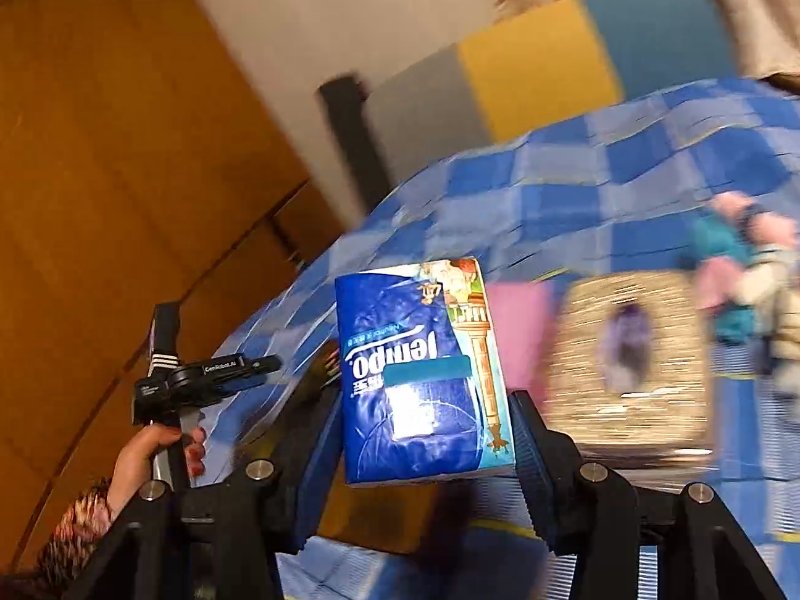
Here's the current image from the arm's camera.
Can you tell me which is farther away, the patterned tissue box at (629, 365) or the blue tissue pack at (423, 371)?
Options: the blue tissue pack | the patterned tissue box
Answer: the patterned tissue box
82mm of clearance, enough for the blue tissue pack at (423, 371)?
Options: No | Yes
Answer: Yes
